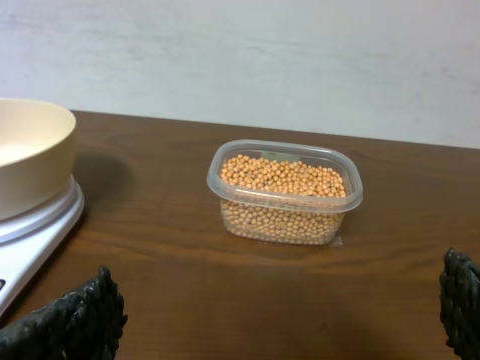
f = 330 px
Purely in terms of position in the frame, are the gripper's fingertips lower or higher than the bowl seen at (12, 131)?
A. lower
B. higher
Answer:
A.
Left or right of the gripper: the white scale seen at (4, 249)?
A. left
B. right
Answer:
A.
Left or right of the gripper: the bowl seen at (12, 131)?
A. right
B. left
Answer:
B.
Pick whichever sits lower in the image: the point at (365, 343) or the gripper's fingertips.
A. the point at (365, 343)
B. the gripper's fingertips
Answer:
A.
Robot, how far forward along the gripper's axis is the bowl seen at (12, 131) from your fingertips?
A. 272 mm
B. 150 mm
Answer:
A.
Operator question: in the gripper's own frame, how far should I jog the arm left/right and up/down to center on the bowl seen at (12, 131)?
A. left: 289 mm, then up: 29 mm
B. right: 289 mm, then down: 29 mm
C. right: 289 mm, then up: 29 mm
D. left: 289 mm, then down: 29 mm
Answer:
D.
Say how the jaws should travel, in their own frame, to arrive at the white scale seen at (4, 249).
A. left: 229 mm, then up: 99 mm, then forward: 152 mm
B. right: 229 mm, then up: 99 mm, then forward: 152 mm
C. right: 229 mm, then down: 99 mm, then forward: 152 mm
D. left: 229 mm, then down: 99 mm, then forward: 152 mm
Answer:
D.
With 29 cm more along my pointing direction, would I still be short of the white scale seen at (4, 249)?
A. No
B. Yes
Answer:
A.
